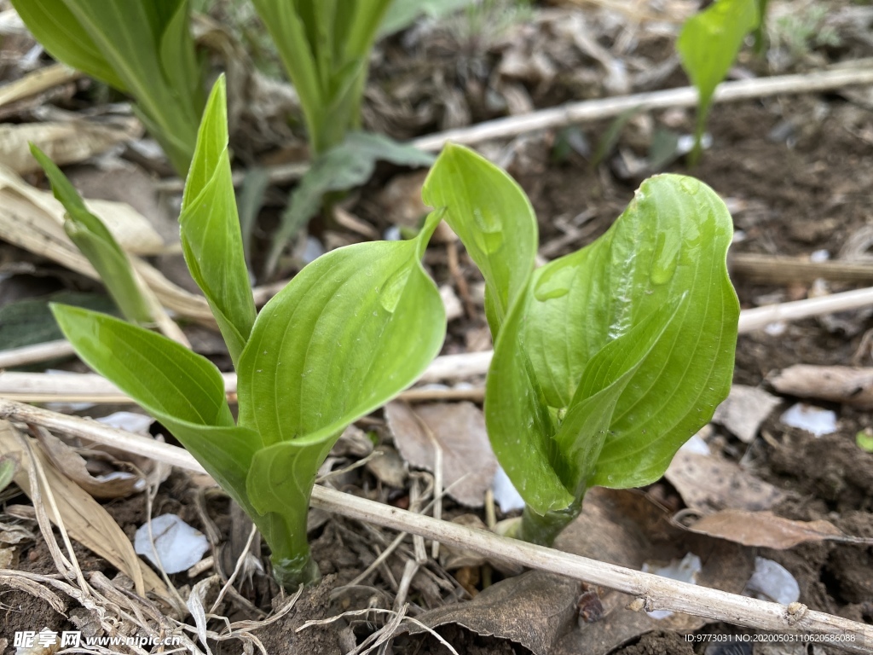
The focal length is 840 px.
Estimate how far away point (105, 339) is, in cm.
17.1
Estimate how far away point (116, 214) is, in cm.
32.4
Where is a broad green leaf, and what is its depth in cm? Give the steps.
Location: (505, 306)
Edges: (466, 149), (542, 511)
Size in pixels = sqrt((542 - 466)**2 + (511 - 149)**2) = 370 px
Real size ~ 8.4 cm
Depth = focal length * real size / size in pixels = 840 * 8.4 / 370 = 19.1 cm
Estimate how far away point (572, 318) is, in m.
0.225
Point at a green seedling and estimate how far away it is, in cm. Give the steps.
Location: (273, 355)
Edges: (223, 82), (286, 585)
Size in pixels = sqrt((286 - 223)**2 + (585 - 82)**2) = 507 px
Real size ~ 11.5 cm
Depth = focal length * real size / size in pixels = 840 * 11.5 / 507 = 19.1 cm
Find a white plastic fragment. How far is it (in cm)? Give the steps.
Location: (171, 543)
Edges: (136, 536), (208, 549)
Size in pixels = sqrt((208 - 136)**2 + (549 - 536)**2) = 73 px
Real size ~ 2.1 cm
Depth = focal length * real size / size in pixels = 840 * 2.1 / 73 = 24.2 cm
